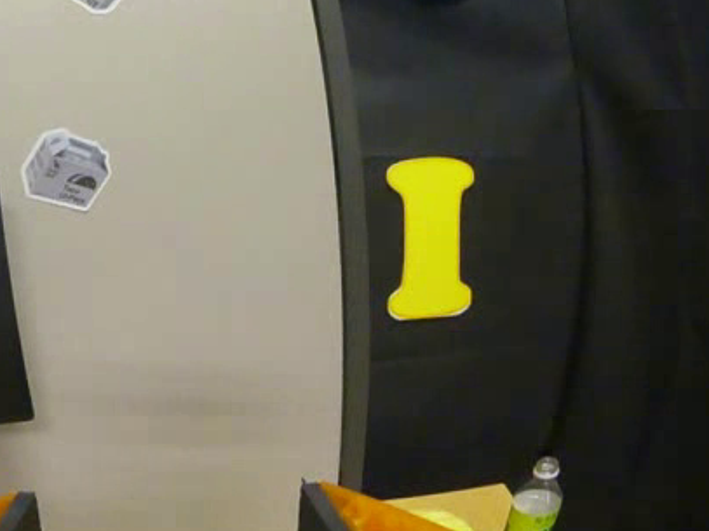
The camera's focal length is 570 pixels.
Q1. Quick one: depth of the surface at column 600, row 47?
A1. 907 millimeters

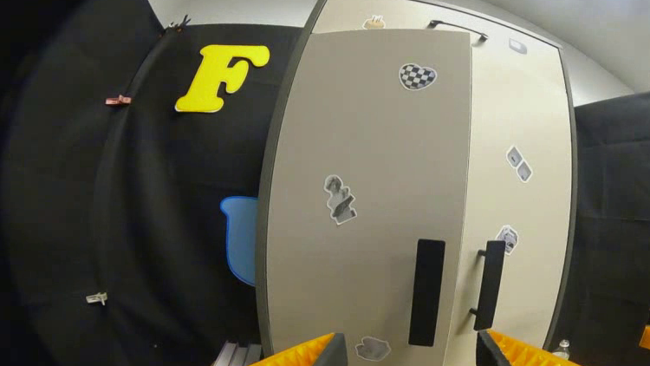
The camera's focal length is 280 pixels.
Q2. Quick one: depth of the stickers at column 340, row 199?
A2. 309 millimeters

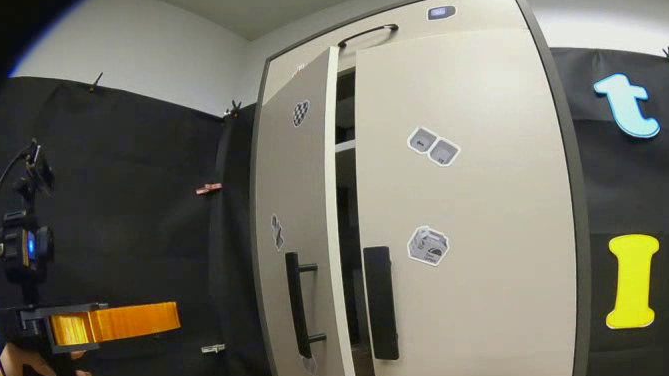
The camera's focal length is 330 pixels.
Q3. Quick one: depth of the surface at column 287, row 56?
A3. 696 millimeters

